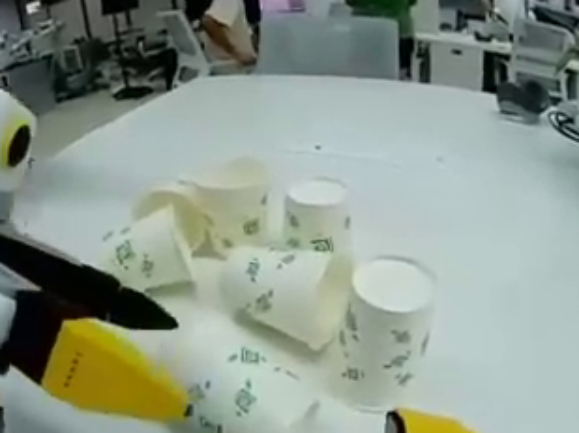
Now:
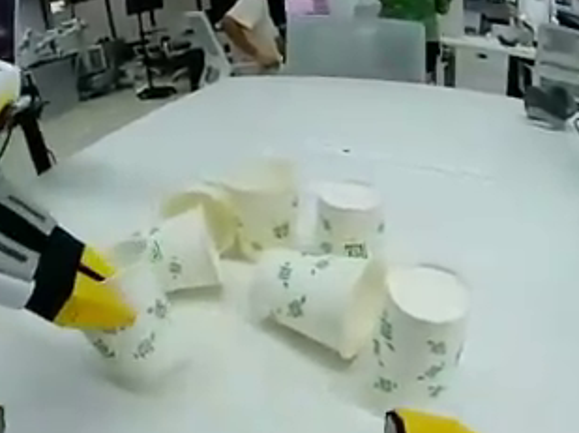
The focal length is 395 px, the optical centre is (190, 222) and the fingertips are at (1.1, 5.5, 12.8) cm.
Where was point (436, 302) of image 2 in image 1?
[401, 293]
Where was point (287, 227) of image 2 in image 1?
[257, 224]
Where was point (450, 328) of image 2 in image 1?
[415, 318]
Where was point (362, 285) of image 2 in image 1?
[328, 279]
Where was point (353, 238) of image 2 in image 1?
[319, 234]
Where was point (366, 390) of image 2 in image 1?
[335, 380]
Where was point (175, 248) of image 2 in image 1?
[146, 246]
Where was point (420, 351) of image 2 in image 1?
[385, 341]
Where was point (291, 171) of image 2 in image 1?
[262, 169]
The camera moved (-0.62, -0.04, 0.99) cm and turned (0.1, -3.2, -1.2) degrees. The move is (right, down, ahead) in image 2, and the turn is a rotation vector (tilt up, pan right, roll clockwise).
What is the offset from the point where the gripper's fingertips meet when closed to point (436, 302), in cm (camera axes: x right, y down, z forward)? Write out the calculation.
Match in image 1: (401, 293)
Lens distortion: too large to triangulate
Depth by eye ≈ 18.6 cm
Right of the camera ≈ 13.7 cm
Down from the camera ≈ 4.5 cm
Offset = (right, down, depth) - fingertips = (13.7, 4.5, 18.6) - (1.1, 5.5, 12.8) = (12.6, -1.0, 5.8) cm
Is that point where the fingertips would close? no
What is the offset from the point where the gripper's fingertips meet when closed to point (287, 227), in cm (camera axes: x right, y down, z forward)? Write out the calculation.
Match in image 1: (257, 224)
Lens distortion: small
With the camera's turn undone = (257, 224) rotated by (-0.1, 3.2, 1.2) degrees = (280, 226)
Disparity in x = 280 - 287 = -7 px, too small to triangulate
Depth by eye ≈ 36.0 cm
Right of the camera ≈ 9.0 cm
Down from the camera ≈ 0.5 cm
Offset = (right, down, depth) - fingertips = (9.0, 0.5, 36.0) - (1.1, 5.5, 12.8) = (7.9, -5.0, 23.2) cm
Is that point where the fingertips would close? no
